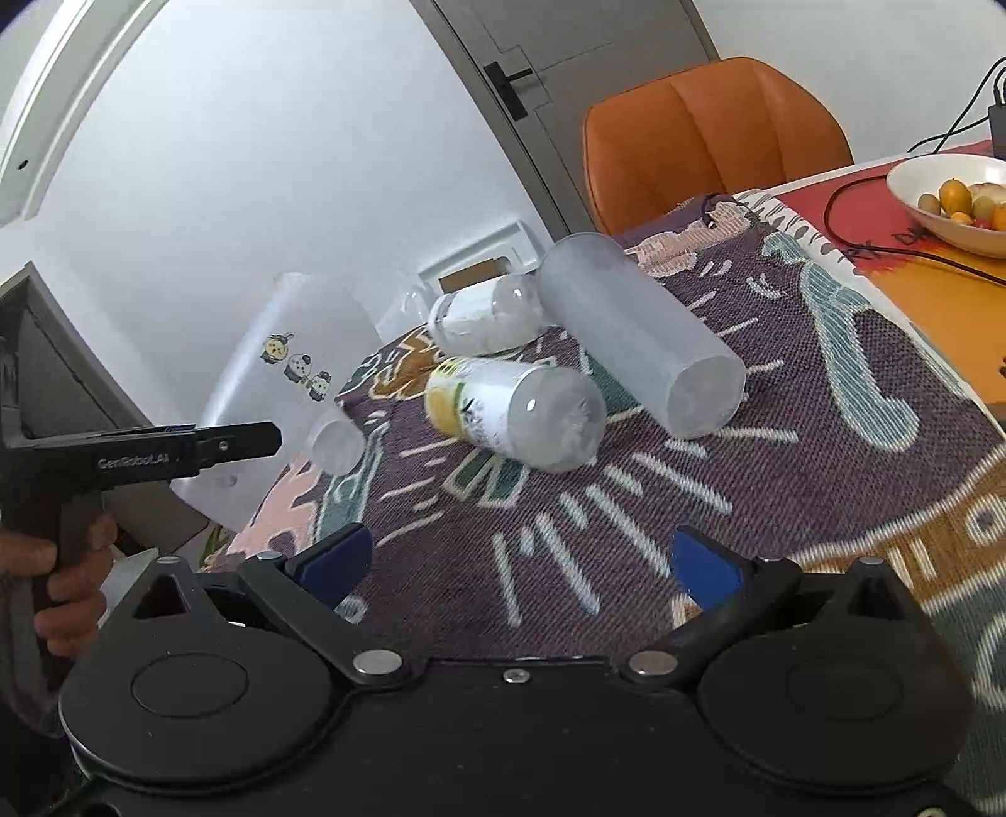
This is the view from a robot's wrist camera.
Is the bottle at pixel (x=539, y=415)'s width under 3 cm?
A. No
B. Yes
A.
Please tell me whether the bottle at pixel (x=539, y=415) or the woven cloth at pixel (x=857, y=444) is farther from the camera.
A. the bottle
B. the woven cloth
A.
